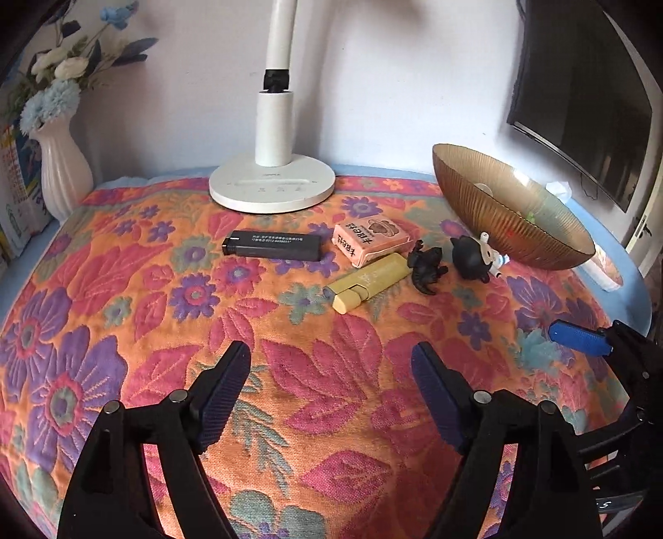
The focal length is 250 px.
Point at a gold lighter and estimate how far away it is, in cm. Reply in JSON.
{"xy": [346, 294], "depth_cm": 16.8}
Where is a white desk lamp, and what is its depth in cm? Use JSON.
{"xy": [274, 180], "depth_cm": 27.7}
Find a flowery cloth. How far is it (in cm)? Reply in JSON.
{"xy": [330, 446], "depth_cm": 10.8}
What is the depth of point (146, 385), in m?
0.112
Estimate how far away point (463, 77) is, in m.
0.295
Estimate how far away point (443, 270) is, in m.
0.195
